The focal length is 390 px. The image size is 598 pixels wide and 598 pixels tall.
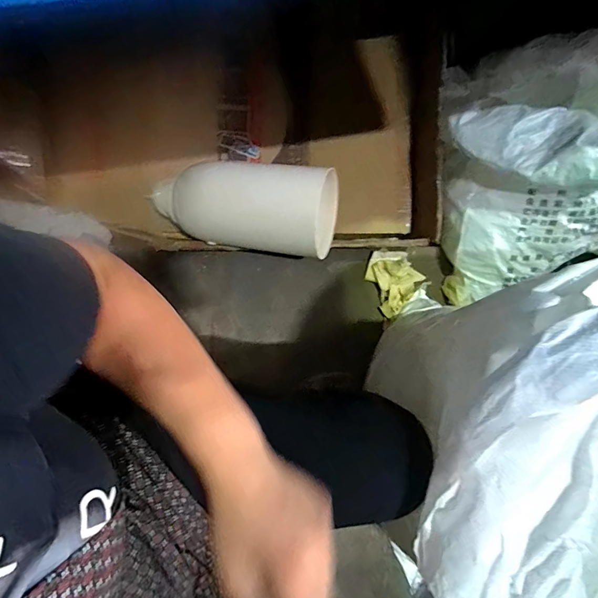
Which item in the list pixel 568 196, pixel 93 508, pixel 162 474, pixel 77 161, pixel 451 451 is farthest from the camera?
pixel 77 161

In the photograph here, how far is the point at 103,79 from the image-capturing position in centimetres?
73.3

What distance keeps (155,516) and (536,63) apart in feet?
2.919

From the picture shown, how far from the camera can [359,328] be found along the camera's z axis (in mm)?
839

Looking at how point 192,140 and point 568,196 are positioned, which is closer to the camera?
point 568,196

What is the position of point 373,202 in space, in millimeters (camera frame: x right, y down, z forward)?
(164, -211, 852)

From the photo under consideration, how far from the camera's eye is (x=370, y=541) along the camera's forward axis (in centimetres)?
73.6

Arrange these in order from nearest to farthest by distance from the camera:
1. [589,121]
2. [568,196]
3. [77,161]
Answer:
[589,121] → [568,196] → [77,161]

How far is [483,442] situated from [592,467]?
0.083 m

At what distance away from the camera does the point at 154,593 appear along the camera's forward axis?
32.0 centimetres

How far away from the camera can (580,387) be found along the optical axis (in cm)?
25.2

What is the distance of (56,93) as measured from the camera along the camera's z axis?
0.735m

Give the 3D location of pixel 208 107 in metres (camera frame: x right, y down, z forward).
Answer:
(-0.188, -0.399, 0.810)

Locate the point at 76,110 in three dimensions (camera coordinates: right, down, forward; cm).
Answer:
(-43.0, -36.6, 75.4)

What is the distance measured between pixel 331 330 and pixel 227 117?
0.506 metres

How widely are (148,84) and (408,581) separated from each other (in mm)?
1059

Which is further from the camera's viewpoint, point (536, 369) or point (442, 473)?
point (442, 473)

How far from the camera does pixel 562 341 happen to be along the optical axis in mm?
270

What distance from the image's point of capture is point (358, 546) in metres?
0.736

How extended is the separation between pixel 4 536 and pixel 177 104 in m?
0.800

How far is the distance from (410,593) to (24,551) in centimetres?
74.2

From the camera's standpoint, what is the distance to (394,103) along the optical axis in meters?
0.790

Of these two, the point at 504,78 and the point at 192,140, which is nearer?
the point at 504,78
